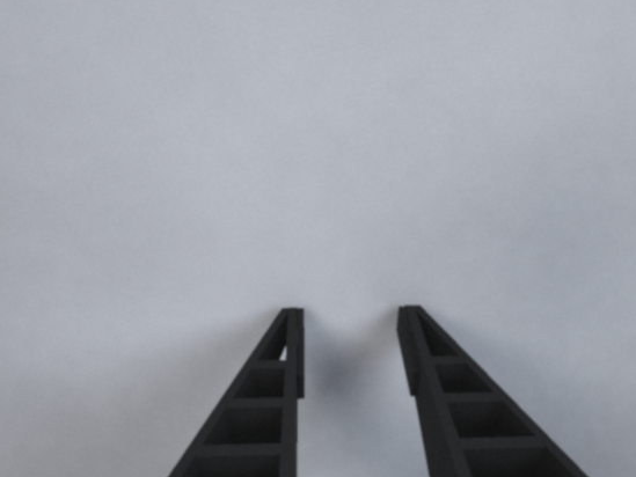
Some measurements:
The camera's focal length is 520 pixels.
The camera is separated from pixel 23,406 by 159 millimetres.
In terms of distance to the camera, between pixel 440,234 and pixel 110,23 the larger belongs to pixel 440,234.
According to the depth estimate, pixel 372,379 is 148 millimetres from the camera.
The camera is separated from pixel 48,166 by 113 millimetres.
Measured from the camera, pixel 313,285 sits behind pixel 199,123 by 23 millimetres.
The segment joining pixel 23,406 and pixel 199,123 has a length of 111 millimetres.
